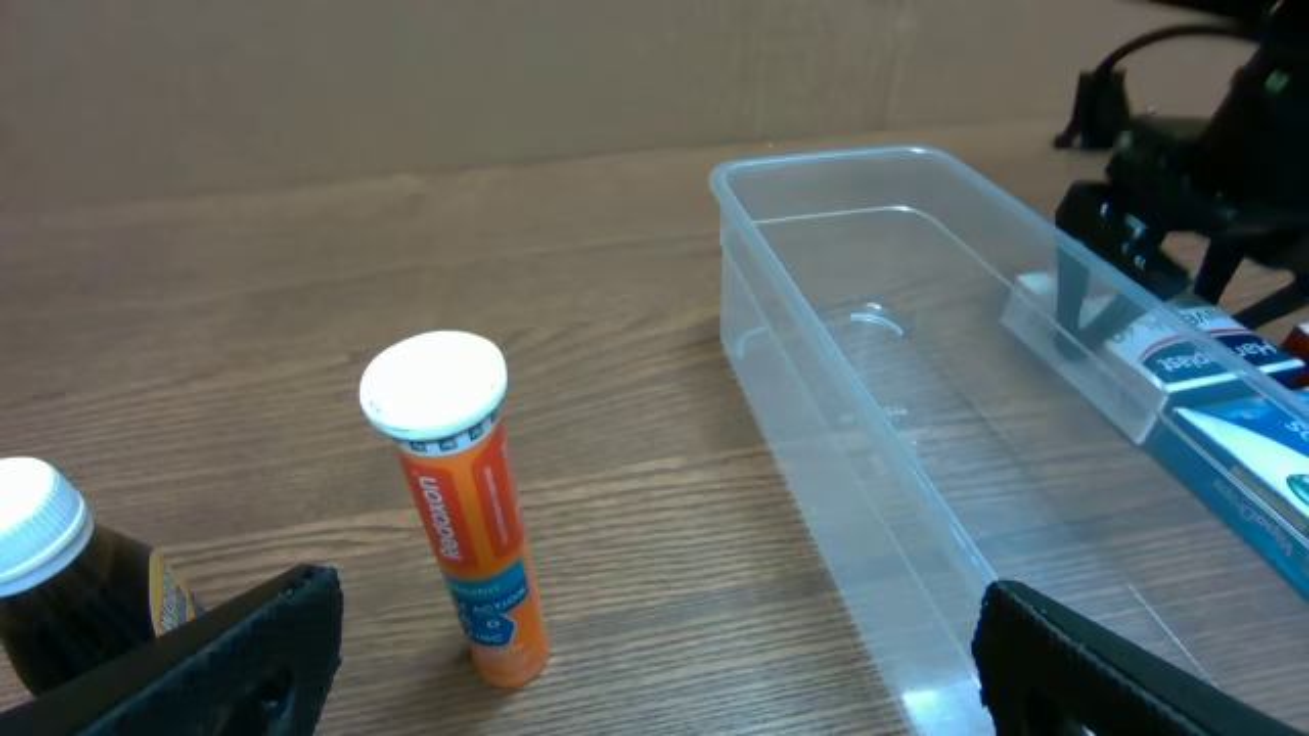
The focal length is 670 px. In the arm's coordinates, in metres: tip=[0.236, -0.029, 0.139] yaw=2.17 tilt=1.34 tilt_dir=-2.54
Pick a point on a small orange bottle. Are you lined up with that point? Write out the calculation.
Small orange bottle: at (434, 385)
Where the gripper would land if it went straight down: below the image
Error right in the image ≈ -0.051 m
Error up in the image ≈ 0.064 m
Image right, in the arm's axes = (cos(yaw), sin(yaw)) = (cos(2.17), sin(2.17)) = (-0.564, 0.826)
Image up, in the arm's axes = (-sin(yaw), cos(yaw)) = (-0.826, -0.564)
Move = error right · image right + error up · image up = -0.051 · (-0.564, 0.826) + 0.064 · (-0.826, -0.564) = (-0.024, -0.078) m
New position = tip + move = (0.236, -0.029) + (-0.024, -0.078) = (0.212, -0.107) m
Distance to move = √((-0.024)² + (-0.078)²) = 0.082 m
Lined up (within 0.02 m)? 0.082 ≥ 0.02, so no
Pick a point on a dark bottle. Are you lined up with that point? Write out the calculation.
Dark bottle: at (97, 595)
Where the gripper would land if it went straight down: below the image
Error right in the image ≈ -0.145 m
Error up in the image ≈ 0.042 m
Image right, in the arm's axes = (cos(yaw), sin(yaw)) = (cos(2.17), sin(2.17)) = (-0.564, 0.826)
Image up, in the arm's axes = (-sin(yaw), cos(yaw)) = (-0.826, -0.564)
Move = error right · image right + error up · image up = -0.145 · (-0.564, 0.826) + 0.042 · (-0.826, -0.564) = (0.047, -0.143) m
New position = tip + move = (0.236, -0.029) + (0.047, -0.143) = (0.283, -0.172) m
Distance to move = √(0.047² + (-0.143)²) = 0.151 m
Lined up (within 0.02 m)? 0.151 ≥ 0.02, so no
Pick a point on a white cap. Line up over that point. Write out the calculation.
White cap: at (48, 524)
Where the gripper would land if it went straight down: below the image
Error right in the image ≈ -0.148 m
Error up in the image ≈ 0.048 m
Image right, in the arm's axes = (cos(yaw), sin(yaw)) = (cos(2.17), sin(2.17)) = (-0.564, 0.826)
Image up, in the arm's axes = (-sin(yaw), cos(yaw)) = (-0.826, -0.564)
Move = error right · image right + error up · image up = -0.148 · (-0.564, 0.826) + 0.048 · (-0.826, -0.564) = (0.044, -0.149) m
New position = tip + move = (0.236, -0.029) + (0.044, -0.149) = (0.280, -0.178) m
Distance to move = √(0.044² + (-0.149)²) = 0.155 m
Already lined up (within 0.02 m)? 0.155 ≥ 0.02, so no
